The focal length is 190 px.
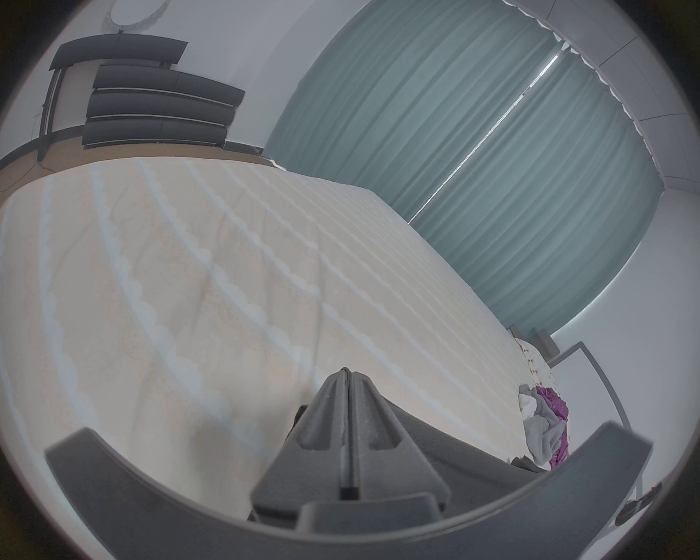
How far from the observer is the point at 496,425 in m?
0.264

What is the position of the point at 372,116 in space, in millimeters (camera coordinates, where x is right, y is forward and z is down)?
(185, 1223, -1327)

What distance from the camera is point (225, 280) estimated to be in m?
0.163

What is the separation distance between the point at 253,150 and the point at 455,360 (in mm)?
2472

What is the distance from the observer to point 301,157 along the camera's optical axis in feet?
5.243

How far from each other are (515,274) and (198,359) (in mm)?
1832

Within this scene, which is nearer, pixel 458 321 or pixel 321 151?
pixel 458 321

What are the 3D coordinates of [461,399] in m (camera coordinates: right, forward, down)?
(0.188, 0.258, 0.200)

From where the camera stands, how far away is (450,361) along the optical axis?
1.039ft

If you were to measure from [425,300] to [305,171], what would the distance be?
1720 mm

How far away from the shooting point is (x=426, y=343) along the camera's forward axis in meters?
0.304

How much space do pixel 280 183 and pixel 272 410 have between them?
433 millimetres

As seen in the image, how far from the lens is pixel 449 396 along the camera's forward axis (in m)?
0.246

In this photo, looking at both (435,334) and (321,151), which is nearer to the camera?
(435,334)

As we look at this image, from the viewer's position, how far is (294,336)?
0.171 metres

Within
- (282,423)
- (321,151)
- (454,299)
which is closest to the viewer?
(282,423)

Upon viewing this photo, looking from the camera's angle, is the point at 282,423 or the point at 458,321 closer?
the point at 282,423

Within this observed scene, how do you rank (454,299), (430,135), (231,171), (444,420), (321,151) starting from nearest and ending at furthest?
(444,420) < (231,171) < (454,299) < (430,135) < (321,151)

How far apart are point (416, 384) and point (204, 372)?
0.236 m

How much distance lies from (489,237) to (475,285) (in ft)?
1.317

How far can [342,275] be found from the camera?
0.951 feet

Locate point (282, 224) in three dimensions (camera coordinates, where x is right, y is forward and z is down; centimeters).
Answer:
(-10.7, 28.7, -9.0)

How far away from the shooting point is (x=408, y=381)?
0.720ft
